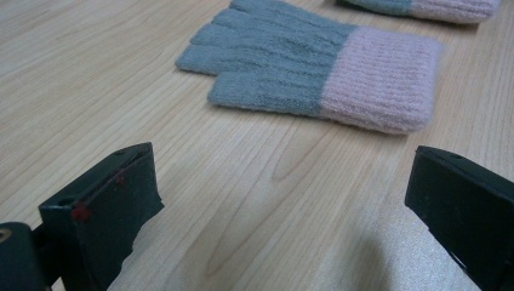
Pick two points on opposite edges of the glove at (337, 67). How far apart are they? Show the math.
Physical span ~ 15.3 cm
Edge pixels: (191, 43), (433, 83)
Apparent span = sqrt((433 - 191)**2 + (83 - 43)**2) = 245 px
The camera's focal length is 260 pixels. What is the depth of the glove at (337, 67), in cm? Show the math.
Distance = focal length * physical span / apparent span = 260 * 15.3 / 245 = 16.2 cm
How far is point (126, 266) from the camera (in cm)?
10.7
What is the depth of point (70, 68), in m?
0.193
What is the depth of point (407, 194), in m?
0.089
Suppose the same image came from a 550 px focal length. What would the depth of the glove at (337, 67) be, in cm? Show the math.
Distance = focal length * physical span / apparent span = 550 * 15.3 / 245 = 34.3 cm
